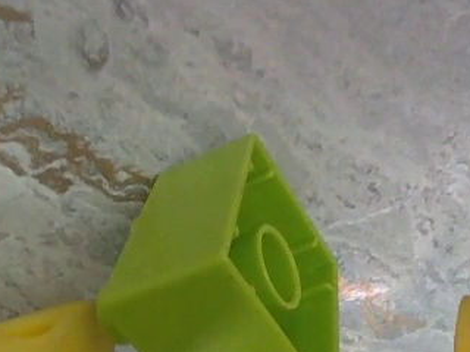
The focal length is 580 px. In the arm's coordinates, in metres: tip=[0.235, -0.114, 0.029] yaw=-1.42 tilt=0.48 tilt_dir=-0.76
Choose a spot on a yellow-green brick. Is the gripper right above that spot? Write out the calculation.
Yellow-green brick: pixel (229, 311)
Spot straight below the gripper: (281, 330)
Error right in the image ≈ -0.013 m
Error up in the image ≈ 0.013 m
Image right, in the arm's axes = (cos(yaw), sin(yaw)) = (cos(-1.42), sin(-1.42)) = (0.150, -0.989)
Image up, in the arm's axes = (-sin(yaw), cos(yaw)) = (0.989, 0.150)
Move = error right × image right + error up × image up = -0.013 × (0.150, -0.989) + 0.013 × (0.989, 0.150) = (0.011, 0.015) m
Goal = tip + move = (0.235, -0.114) + (0.011, 0.015) = (0.246, -0.099) m
Length of the move = √(0.011² + 0.015²) = 0.019 m
Lined up (within 0.02 m)? 0.019 < 0.02, so yes
